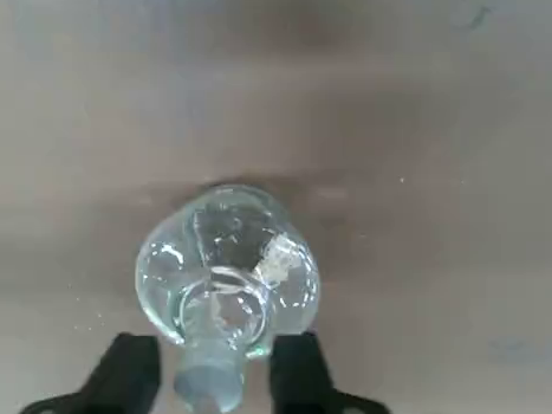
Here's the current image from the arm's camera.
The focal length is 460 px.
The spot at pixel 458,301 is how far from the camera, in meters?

0.244 m from the camera.

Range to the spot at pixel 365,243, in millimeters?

Looks like 229 mm.

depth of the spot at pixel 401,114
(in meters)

The camera is 0.199 m from the spot at pixel 401,114.

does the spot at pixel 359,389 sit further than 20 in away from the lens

No

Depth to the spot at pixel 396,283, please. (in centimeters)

24.0 cm.

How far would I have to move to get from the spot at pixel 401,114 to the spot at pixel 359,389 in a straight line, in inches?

That's roughly 6.7 in.

